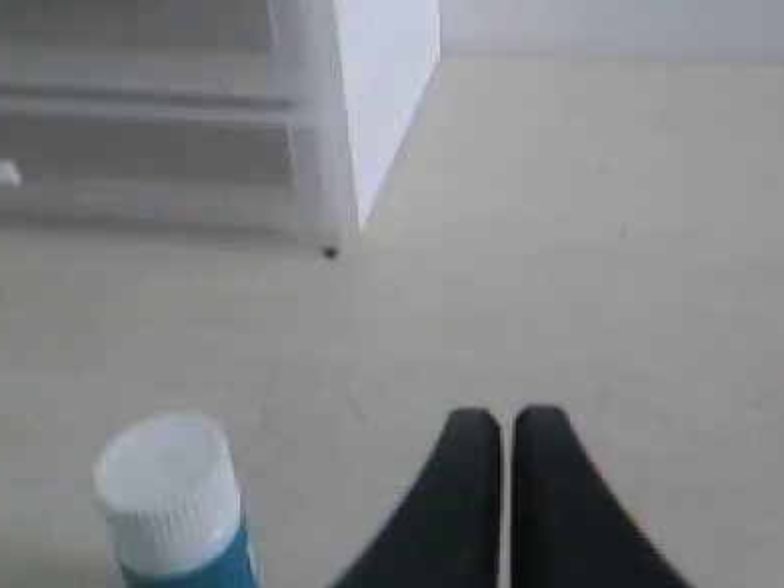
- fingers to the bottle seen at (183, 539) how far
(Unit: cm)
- About 18.8 cm.
